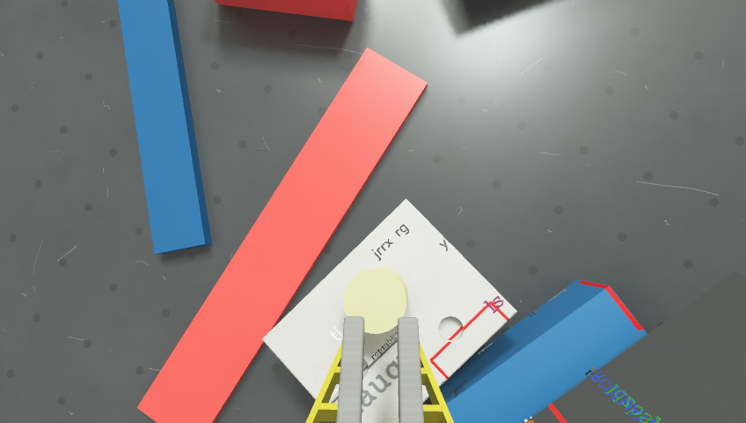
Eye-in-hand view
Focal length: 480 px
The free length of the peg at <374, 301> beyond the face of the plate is 0.021m.
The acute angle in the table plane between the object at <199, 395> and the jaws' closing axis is 58 degrees.
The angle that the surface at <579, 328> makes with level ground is 0 degrees.
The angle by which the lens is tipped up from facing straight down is 7 degrees.
